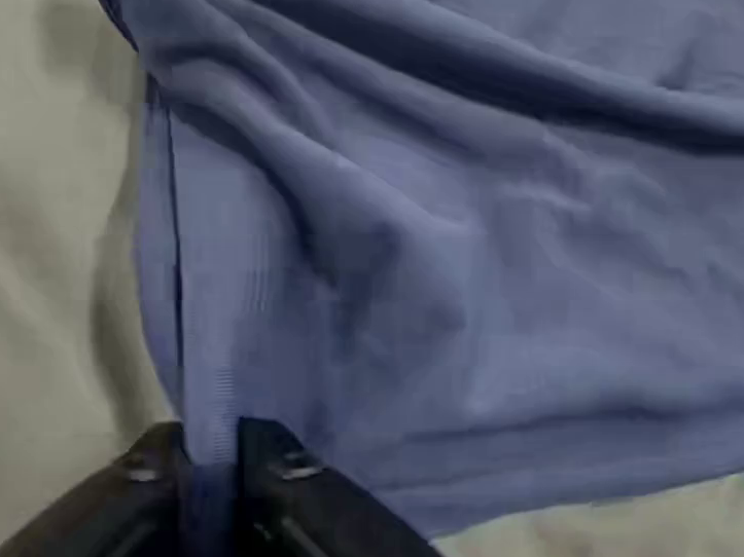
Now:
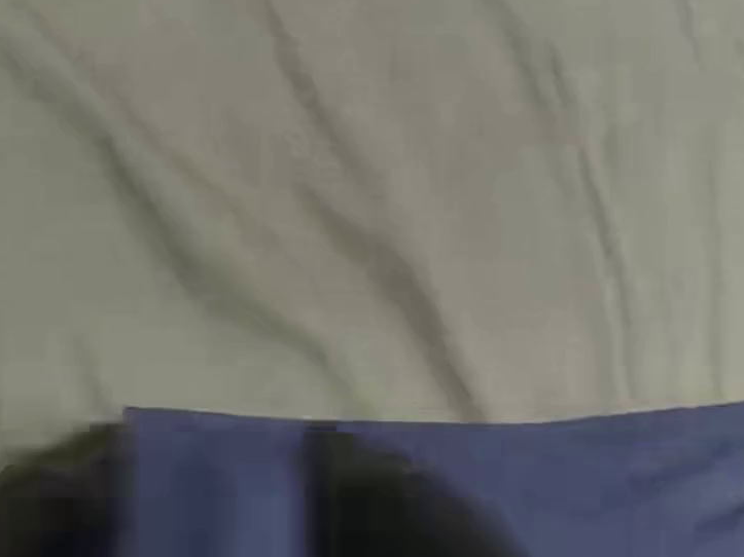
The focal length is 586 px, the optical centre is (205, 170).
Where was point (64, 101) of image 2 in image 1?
out of view
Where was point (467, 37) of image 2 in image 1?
out of view
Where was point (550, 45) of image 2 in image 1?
out of view
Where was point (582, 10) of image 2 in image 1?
out of view
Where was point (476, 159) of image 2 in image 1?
out of view
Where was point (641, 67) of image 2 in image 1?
out of view
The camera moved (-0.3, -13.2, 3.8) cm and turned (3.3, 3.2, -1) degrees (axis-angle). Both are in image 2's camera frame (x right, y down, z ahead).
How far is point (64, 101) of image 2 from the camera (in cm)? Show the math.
Same point in image 1: out of view, so can't triangulate
Estimated depth ≈ 19.7 cm
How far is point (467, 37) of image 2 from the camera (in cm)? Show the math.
Same point in image 1: out of view, so can't triangulate
Estimated depth ≈ 25.0 cm
